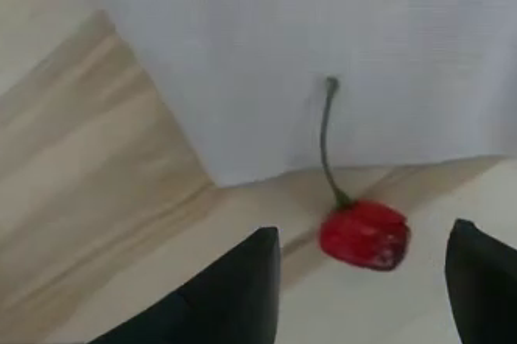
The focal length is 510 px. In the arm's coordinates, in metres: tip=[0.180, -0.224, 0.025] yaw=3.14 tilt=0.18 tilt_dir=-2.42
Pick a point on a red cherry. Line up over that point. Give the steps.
Red cherry: at (365, 235)
Spot straight below the gripper: (331, 197)
Gap right in the image ≈ 0.008 m
Gap up in the image ≈ -0.009 m
Image right, in the arm's axes = (cos(yaw), sin(yaw)) = (cos(3.14), sin(3.14)) = (-1.000, 0.002)
Image up, in the arm's axes = (-sin(yaw), cos(yaw)) = (-0.002, -1.000)
Move = gap right * image right + gap up * image up = 0.008 * (-1.000, 0.002) + (-0.009) * (-0.002, -1.000) = (-0.008, 0.009) m
Target = tip + move = (0.180, -0.224) + (-0.008, 0.009) = (0.172, -0.215) m
Length of the move = sqrt((-0.008)^2 + 0.009^2) = 0.012 m
Already lined up (within 0.02 m)? 0.012 < 0.02, so yes
